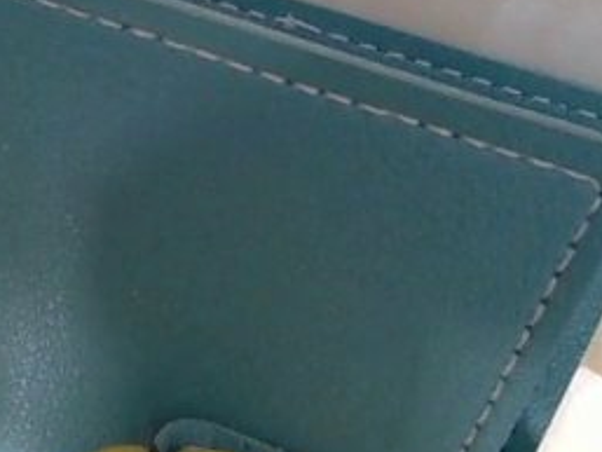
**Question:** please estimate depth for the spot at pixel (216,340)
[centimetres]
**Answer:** 8.8 centimetres

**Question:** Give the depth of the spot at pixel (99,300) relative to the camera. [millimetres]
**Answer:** 87 millimetres

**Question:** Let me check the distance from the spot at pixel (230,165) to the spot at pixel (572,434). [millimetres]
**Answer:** 61 millimetres

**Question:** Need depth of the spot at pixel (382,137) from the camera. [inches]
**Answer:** 3.1 inches

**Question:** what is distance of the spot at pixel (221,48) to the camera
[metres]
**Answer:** 0.078 metres

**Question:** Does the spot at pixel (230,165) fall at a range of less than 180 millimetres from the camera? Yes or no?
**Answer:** yes

